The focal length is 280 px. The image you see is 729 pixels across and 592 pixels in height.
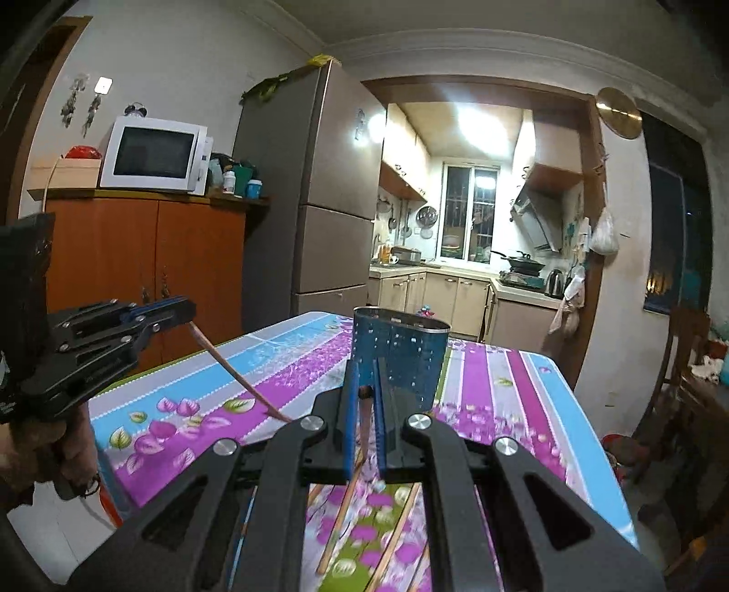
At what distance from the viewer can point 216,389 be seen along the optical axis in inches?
15.46

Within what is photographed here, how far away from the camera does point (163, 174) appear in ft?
2.114

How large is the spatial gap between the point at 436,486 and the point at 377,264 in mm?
2630

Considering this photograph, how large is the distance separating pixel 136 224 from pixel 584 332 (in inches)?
80.40

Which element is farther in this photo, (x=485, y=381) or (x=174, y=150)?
(x=174, y=150)

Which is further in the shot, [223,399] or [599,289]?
[599,289]

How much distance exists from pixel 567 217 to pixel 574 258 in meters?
0.444

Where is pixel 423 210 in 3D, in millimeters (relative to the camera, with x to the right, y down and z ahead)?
(760, -1213, 3537)

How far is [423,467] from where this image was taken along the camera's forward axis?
0.213ft

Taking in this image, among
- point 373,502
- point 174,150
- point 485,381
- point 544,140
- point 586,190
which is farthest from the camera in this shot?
point 544,140

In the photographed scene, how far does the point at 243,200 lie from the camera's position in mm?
957

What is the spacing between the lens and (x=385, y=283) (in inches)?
80.16

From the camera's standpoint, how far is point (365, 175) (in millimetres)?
1302

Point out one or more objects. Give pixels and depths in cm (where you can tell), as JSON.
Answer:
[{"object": "tall fridge", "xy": [319, 205], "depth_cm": 106.0}, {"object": "holder", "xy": [397, 359], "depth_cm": 39.4}, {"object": "microwave", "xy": [153, 153], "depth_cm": 59.2}, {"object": "chopstick", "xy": [365, 422]}, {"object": "orange cabinet", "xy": [146, 254], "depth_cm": 67.4}]

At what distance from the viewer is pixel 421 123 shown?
7.955ft

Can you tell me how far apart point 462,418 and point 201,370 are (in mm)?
461

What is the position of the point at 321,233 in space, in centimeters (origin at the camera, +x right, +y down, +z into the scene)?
(-17.9, -27.5, 111.0)

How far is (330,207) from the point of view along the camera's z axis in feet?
3.665
